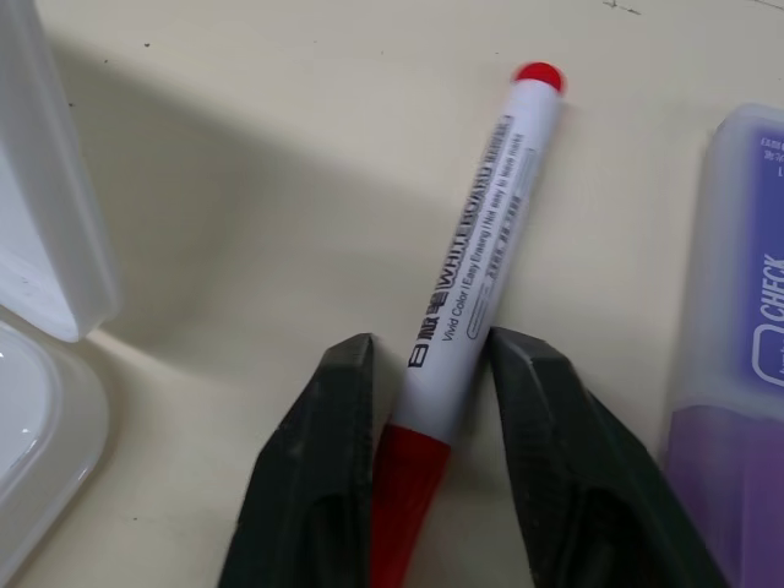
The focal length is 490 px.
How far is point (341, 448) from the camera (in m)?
0.07
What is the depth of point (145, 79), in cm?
13.1
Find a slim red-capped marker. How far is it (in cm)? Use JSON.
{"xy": [414, 446], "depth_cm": 8.9}
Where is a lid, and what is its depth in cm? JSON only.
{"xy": [58, 276], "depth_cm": 7.8}
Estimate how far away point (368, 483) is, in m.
0.07
